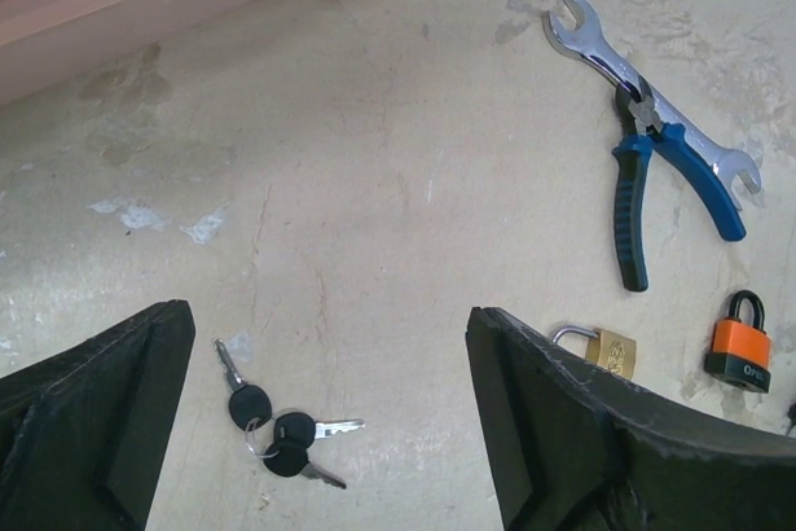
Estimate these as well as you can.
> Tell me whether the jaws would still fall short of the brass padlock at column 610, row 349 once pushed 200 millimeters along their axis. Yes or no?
No.
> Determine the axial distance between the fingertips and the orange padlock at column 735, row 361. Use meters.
0.108 meters.
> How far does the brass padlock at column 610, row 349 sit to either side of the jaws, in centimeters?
Right 18.0 centimeters.
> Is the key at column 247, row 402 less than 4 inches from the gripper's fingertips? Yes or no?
No.
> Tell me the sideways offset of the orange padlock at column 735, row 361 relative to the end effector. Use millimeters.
Right 279 millimeters.
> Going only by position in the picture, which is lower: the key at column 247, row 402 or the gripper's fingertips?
The key at column 247, row 402.
